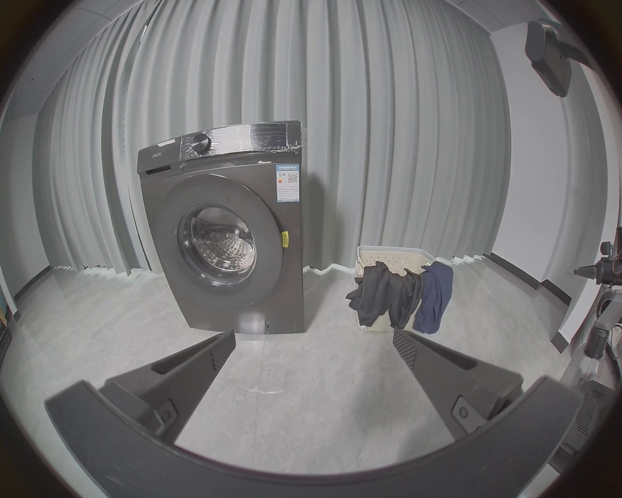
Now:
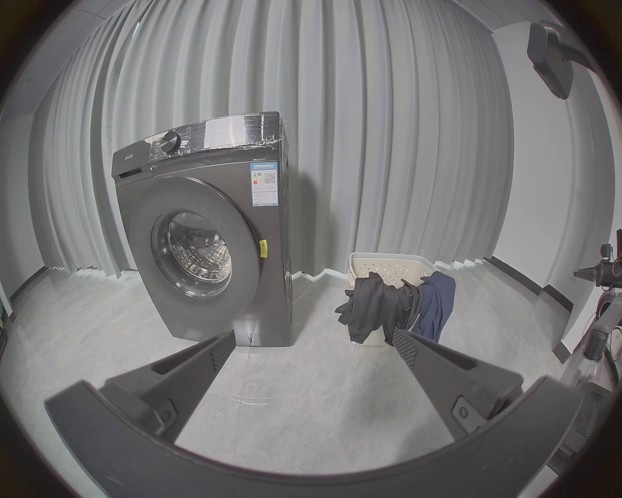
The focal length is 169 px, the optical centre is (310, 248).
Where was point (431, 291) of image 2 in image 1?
[431, 278]
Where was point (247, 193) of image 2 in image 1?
[273, 190]
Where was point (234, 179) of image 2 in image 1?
[261, 177]
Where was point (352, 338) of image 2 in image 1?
[361, 322]
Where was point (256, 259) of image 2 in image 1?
[280, 248]
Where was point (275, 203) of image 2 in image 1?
[297, 200]
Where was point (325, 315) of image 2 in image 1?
[334, 305]
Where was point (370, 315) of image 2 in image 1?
[377, 299]
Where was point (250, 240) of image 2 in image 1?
[276, 231]
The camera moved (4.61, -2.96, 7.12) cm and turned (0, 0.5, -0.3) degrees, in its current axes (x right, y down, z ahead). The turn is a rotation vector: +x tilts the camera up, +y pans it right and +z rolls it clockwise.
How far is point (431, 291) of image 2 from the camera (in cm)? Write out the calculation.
Same point in image 1: (431, 278)
Lens distortion: too large to triangulate
Depth by eye ≈ 48.8 cm
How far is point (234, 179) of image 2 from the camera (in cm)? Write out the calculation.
Same point in image 1: (261, 177)
Lens distortion: too large to triangulate
Depth by eye ≈ 38.4 cm
